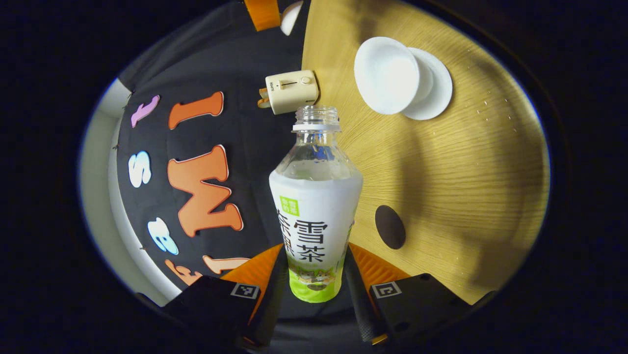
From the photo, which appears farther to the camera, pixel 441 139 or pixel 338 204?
pixel 441 139

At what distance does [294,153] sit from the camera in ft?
0.296

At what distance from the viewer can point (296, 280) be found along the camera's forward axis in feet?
0.375

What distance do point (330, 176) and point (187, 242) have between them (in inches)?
30.71

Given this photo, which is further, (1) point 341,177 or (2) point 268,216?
(2) point 268,216

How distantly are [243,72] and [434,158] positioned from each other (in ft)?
2.498

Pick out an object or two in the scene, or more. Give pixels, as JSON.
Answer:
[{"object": "uncapped water bottle", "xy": [315, 216]}, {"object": "open white teacup", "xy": [387, 73]}, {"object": "dark round coaster", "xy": [389, 226]}]

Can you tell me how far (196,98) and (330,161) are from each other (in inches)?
30.34

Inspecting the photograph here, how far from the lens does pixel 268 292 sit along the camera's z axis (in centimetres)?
6.7

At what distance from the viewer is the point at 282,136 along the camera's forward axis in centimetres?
57.8

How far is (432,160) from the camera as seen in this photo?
13.5cm

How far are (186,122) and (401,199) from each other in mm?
787

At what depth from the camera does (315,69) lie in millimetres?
355

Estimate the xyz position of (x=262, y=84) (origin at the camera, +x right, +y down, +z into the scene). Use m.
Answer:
(-0.220, -0.463, 0.529)

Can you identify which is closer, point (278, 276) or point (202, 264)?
point (278, 276)

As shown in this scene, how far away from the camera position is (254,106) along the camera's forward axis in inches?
20.96

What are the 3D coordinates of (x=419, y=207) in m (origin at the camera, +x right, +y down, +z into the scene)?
(0.139, 0.041, 0.169)

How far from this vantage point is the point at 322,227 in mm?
85
